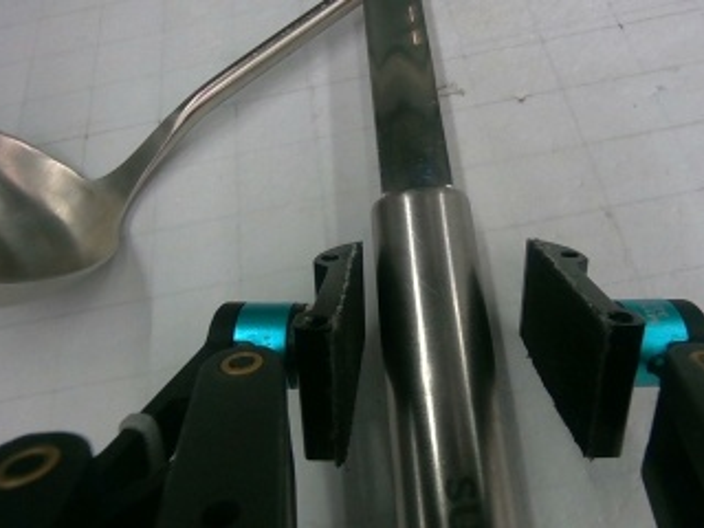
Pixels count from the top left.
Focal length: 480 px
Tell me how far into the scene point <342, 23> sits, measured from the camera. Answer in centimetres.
about 15.5 cm
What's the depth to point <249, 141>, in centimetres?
about 14.2 cm
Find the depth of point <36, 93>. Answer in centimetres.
about 16.7 cm
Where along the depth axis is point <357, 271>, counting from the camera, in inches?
about 3.5 in
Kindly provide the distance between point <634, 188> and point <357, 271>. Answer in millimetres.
about 77 mm
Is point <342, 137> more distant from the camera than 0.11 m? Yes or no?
yes
